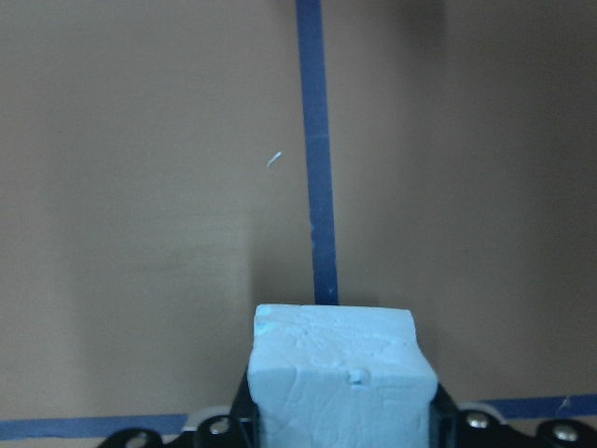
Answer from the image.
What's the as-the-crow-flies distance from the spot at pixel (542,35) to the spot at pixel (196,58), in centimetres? ~13.6 centimetres.
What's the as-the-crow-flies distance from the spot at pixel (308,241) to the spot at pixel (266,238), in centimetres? ~1.8 centimetres.
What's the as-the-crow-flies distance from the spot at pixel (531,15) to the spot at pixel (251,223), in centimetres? ~13.7 centimetres.
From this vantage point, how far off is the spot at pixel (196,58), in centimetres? ~17.3 centimetres.
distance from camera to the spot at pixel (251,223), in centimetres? ~18.1 centimetres.
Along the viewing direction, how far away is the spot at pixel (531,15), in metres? ~0.167 metres.
